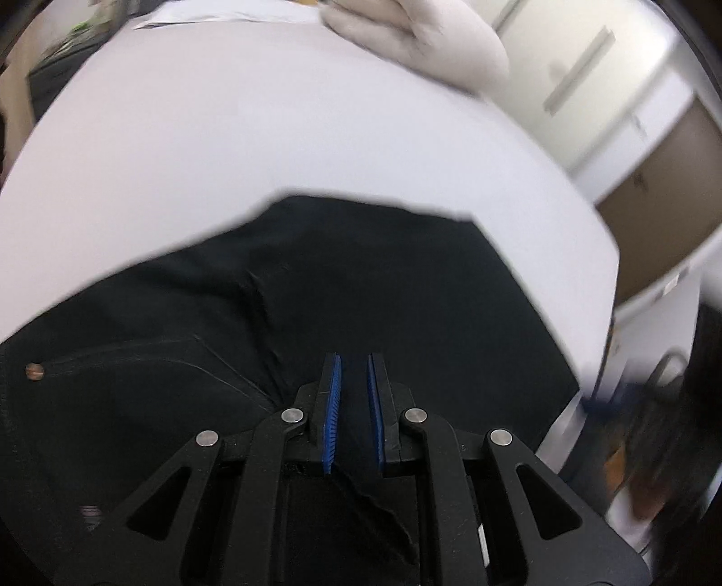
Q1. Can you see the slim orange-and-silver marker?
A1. no

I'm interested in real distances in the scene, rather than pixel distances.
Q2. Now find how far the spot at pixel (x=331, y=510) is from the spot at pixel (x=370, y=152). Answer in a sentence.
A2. It comes to 345 mm.

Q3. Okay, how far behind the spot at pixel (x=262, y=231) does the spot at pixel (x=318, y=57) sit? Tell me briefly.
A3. Roughly 268 mm farther from the camera.

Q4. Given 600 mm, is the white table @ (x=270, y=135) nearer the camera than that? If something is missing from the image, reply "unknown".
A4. yes

